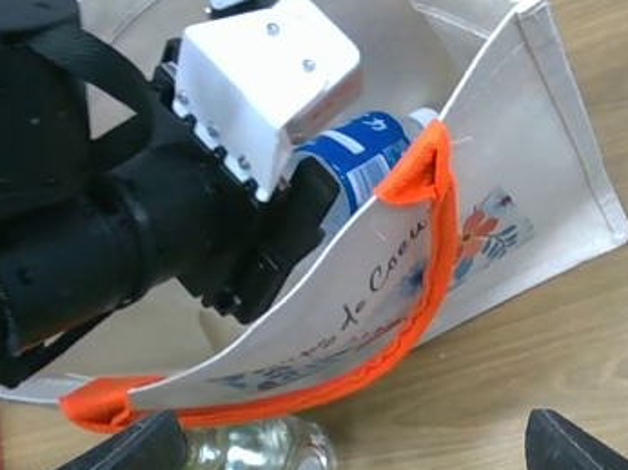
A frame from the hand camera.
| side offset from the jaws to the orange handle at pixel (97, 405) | Left 120 millimetres |
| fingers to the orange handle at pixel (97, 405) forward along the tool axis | 101 millimetres |
